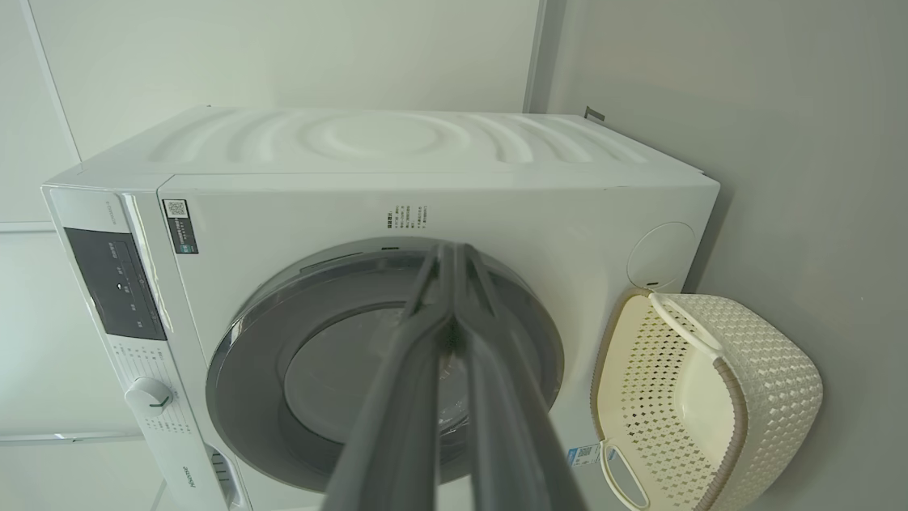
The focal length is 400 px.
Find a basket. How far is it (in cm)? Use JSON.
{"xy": [707, 382], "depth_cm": 52.8}
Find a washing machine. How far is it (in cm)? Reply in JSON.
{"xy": [250, 224], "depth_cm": 42.1}
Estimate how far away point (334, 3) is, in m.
0.82
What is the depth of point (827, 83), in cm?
38.3
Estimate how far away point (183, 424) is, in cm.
54.9
